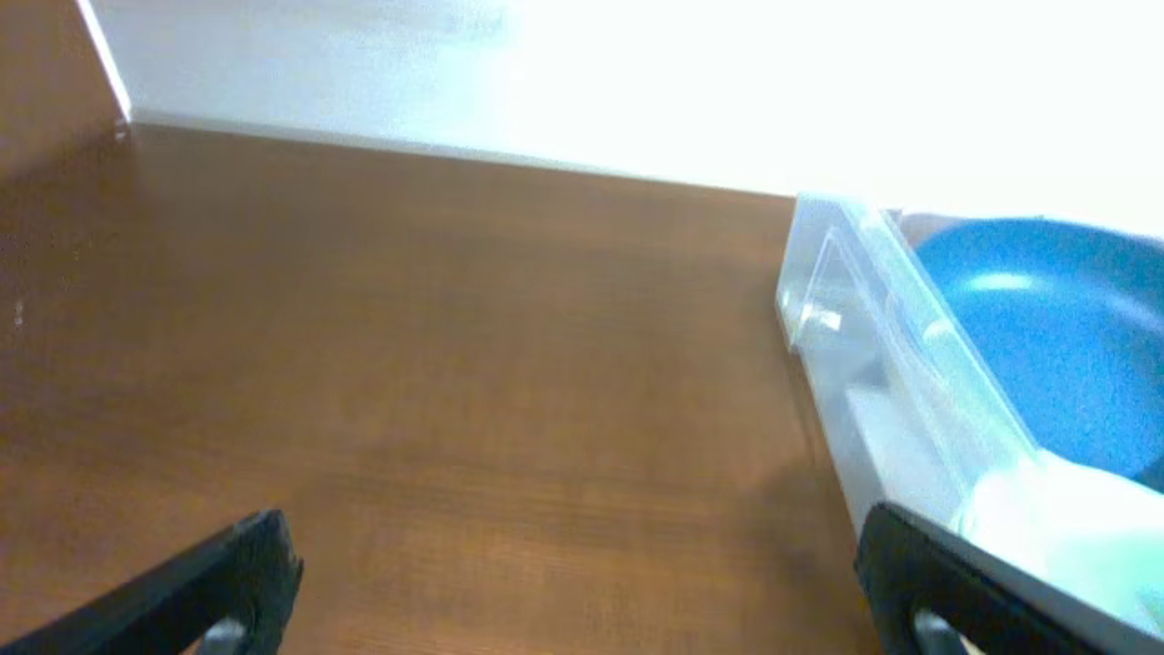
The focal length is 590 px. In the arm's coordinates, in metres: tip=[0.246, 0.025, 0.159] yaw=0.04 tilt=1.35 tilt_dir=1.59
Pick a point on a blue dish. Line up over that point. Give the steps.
Blue dish: at (1048, 284)
Spot straight below the gripper: below the picture
Gap right in the picture ~ 0.315 m
Gap up in the picture ~ 0.268 m
Picture right, in the arm's axes = (cos(yaw), sin(yaw)) = (cos(0.04), sin(0.04)) = (0.999, 0.040)
Picture up, in the arm's axes = (-sin(yaw), cos(yaw)) = (-0.040, 0.999)
Move = gap right * picture right + gap up * picture up = 0.315 * (0.999, 0.040) + 0.268 * (-0.040, 0.999) = (0.304, 0.280) m
Target = tip + move = (0.246, 0.025) + (0.304, 0.280) = (0.550, 0.305) m
Length of the move = sqrt(0.304**2 + 0.280**2) = 0.413 m
Already lined up (within 0.02 m)? 0.413 >= 0.02, so no
